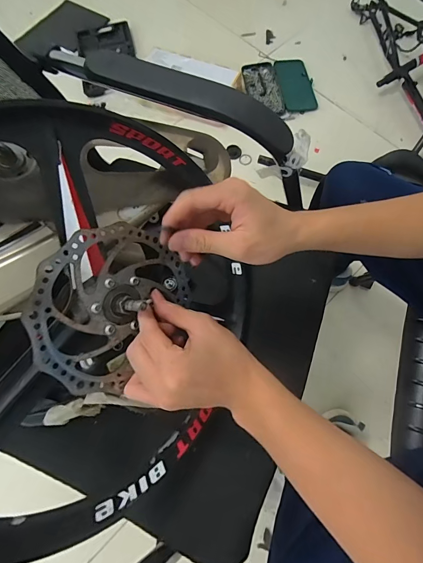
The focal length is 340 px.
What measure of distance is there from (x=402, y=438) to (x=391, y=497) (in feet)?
0.903

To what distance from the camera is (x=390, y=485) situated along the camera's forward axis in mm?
270

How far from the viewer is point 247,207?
0.923ft

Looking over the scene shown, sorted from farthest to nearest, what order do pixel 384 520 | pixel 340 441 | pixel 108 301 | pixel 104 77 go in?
pixel 104 77, pixel 108 301, pixel 340 441, pixel 384 520

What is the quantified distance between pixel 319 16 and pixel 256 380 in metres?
1.454

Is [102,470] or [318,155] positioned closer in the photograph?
[102,470]

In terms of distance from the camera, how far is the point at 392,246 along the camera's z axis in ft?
1.117

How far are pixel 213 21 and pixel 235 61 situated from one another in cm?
17.4

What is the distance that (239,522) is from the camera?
475mm

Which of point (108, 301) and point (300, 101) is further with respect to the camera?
point (300, 101)

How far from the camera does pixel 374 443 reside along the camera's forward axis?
831 millimetres

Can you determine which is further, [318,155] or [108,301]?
[318,155]

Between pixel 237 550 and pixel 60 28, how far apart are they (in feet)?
5.283

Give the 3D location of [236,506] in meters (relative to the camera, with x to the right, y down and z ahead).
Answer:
(0.038, 0.269, 0.477)

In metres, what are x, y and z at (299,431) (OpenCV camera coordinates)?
(0.077, 0.119, 0.300)

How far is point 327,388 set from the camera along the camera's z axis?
2.977ft

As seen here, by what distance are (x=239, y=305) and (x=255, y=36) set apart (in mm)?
1199

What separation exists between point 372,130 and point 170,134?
89.9 cm

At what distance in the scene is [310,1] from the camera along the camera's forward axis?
117.7 cm

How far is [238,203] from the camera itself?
0.281 m

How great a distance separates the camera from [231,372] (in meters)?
0.320

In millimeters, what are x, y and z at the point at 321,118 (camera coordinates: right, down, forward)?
(391, -581, 1082)

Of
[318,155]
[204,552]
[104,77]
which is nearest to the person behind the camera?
[104,77]
